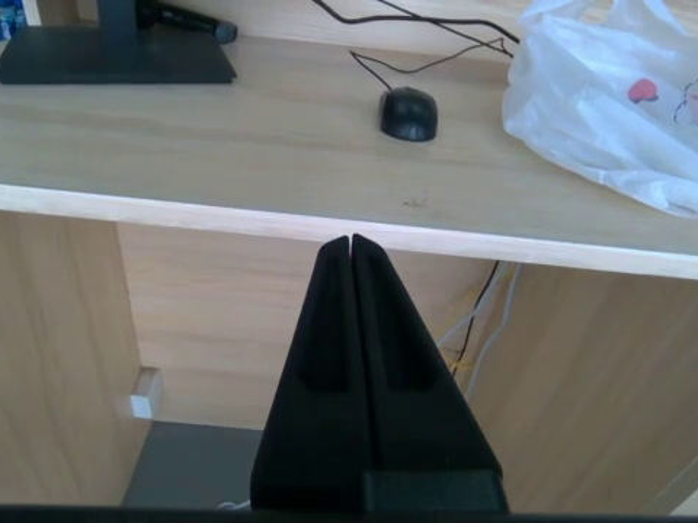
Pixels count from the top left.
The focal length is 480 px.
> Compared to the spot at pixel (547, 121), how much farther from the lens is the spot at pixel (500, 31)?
27 centimeters
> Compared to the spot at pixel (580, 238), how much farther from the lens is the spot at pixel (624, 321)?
27 centimeters
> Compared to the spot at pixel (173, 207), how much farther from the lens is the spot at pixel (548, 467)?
43 centimeters
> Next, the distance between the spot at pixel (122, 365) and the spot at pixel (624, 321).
90 centimeters
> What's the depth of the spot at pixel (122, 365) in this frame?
94 centimeters
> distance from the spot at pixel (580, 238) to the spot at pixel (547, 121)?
14 centimeters
